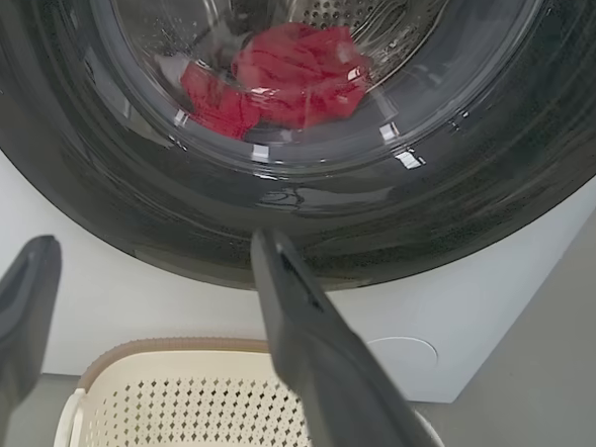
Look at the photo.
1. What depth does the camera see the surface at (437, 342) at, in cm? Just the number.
56.0
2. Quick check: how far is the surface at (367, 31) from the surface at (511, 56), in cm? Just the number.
10.7
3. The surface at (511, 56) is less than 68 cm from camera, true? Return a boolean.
true
